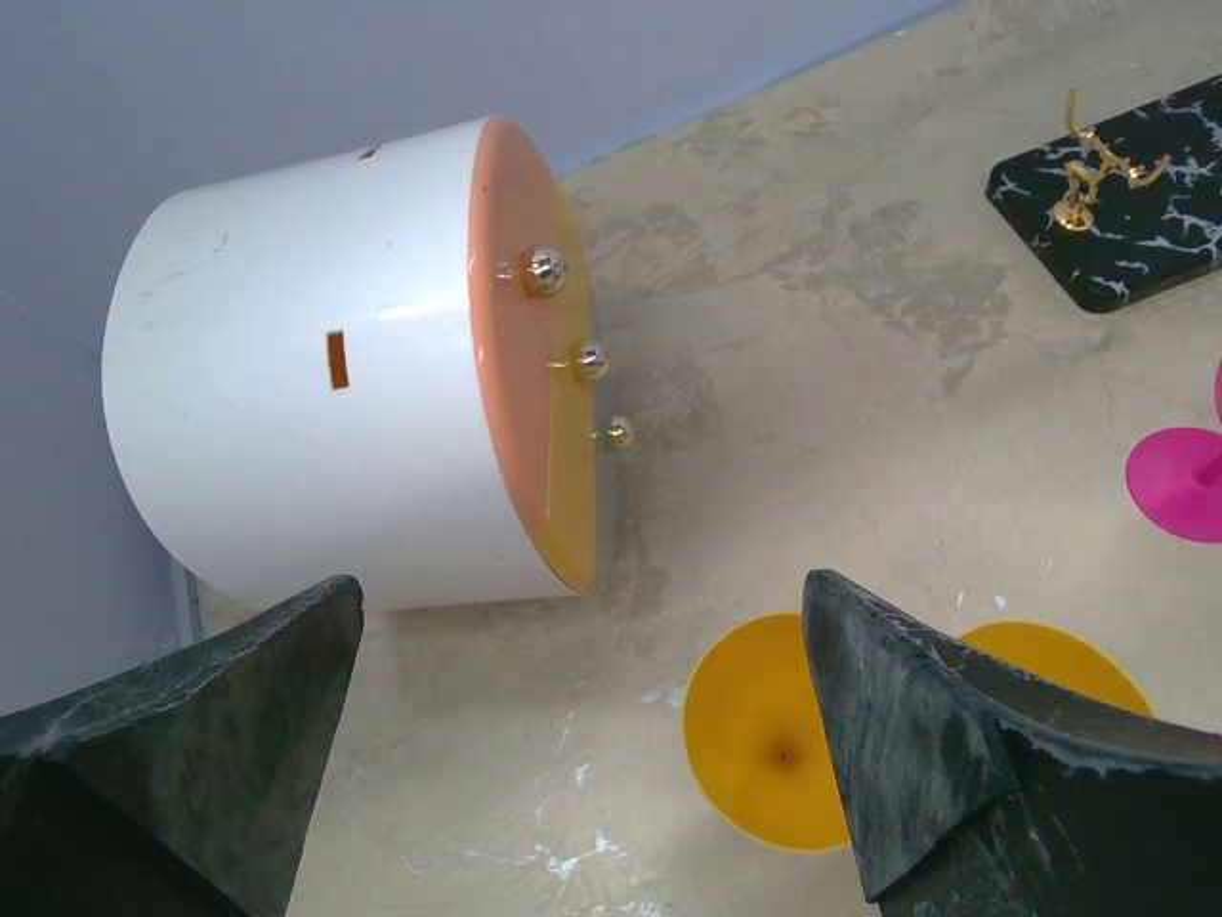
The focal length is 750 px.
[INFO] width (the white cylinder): 199 millimetres
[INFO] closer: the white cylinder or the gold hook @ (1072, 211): The white cylinder
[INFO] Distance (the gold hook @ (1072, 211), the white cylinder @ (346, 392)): 501 millimetres
